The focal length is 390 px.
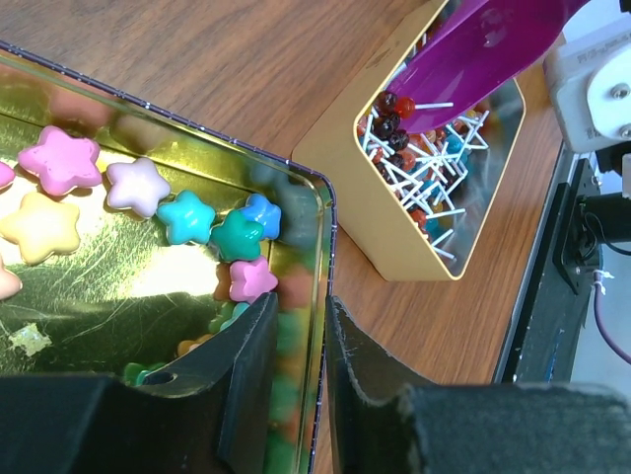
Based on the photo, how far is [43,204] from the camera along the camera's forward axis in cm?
13.1

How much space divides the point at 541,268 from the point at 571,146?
1.028 ft

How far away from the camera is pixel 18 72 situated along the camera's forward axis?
0.370 feet

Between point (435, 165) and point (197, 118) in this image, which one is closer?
point (197, 118)

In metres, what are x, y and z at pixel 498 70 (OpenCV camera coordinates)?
(0.116, -0.111, 0.251)

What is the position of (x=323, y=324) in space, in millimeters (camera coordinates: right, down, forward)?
(1, 33, 150)

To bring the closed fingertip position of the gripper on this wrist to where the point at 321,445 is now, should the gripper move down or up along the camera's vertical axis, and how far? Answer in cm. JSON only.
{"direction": "down", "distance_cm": 9.0}

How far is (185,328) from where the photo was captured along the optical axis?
0.163m

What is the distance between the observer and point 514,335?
1.265ft

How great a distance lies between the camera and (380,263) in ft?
0.792

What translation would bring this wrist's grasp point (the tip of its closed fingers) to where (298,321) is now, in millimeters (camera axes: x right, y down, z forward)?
(-2, 9, 11)

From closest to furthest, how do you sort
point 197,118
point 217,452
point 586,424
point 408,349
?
point 586,424 → point 217,452 → point 197,118 → point 408,349

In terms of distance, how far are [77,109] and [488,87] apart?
0.776 ft

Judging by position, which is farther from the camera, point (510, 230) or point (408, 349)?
point (510, 230)

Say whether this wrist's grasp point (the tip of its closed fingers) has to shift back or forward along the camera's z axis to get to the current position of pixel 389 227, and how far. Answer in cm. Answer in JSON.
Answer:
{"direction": "forward", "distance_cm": 6.0}

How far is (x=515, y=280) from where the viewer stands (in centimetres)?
38.4

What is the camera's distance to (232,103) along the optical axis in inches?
7.73

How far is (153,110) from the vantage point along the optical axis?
0.415 ft

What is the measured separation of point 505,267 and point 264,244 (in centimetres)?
28.1

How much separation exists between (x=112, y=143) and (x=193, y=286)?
6.6 centimetres

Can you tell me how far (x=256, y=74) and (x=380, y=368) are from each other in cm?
17.9

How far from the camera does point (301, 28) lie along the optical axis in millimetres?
231

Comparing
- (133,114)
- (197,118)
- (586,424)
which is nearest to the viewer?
(586,424)

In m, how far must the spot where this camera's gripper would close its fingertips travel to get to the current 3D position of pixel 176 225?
0.060

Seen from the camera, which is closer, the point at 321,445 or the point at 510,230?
the point at 321,445

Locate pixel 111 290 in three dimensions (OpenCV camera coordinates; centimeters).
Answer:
(-8.1, 1.9, 14.7)

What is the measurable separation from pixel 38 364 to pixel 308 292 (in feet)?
0.325
